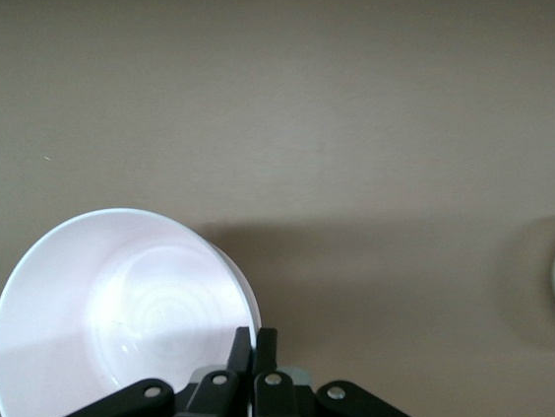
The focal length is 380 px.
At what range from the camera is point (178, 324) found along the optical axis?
0.680 feet

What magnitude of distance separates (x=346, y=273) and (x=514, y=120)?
19.0 cm

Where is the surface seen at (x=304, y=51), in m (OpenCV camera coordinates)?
(0.023, -0.130, 0.315)

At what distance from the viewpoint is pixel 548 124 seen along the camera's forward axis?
1.037 feet

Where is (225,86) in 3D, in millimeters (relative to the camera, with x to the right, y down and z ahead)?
(-43, -102, 317)

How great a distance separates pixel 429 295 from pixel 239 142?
20.7 cm

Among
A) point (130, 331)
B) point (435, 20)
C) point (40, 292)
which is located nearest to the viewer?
point (40, 292)

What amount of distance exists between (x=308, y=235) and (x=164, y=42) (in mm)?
201

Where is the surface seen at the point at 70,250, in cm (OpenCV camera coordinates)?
(-9.5, 1.9, 17.4)

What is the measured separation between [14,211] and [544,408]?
487mm

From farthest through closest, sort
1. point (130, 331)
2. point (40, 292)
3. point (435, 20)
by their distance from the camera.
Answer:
point (435, 20), point (130, 331), point (40, 292)

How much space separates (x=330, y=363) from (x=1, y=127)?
0.34 meters

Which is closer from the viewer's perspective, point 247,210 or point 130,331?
point 130,331

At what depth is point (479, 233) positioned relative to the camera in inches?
12.64

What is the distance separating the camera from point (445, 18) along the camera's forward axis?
0.31 metres

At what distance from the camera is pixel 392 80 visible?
31.6cm

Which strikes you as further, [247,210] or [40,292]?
[247,210]

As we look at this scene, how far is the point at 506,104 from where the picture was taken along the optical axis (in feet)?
1.03

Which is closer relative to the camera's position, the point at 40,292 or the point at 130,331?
the point at 40,292

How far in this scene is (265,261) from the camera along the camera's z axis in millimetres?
324

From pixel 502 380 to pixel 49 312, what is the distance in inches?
13.81

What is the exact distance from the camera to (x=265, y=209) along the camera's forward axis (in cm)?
32.2

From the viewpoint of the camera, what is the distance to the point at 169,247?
204 mm
